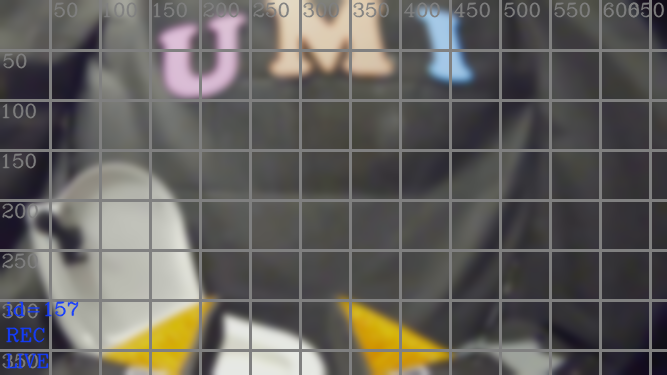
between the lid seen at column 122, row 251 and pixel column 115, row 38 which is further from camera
pixel column 115, row 38
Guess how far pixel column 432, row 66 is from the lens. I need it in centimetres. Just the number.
71.3
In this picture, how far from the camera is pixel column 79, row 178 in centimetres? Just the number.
35.8
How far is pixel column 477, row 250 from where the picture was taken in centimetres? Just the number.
77.2
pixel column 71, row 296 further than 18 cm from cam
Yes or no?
Yes
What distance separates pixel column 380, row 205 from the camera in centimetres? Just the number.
76.5
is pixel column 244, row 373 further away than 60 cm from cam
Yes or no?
No
